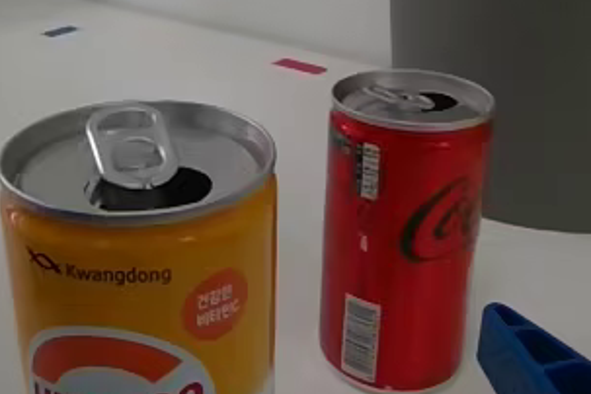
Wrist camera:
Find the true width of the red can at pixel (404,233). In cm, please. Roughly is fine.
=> 5 centimetres
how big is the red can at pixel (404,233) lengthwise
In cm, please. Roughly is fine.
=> 11 centimetres
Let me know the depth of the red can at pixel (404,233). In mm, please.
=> 241 millimetres
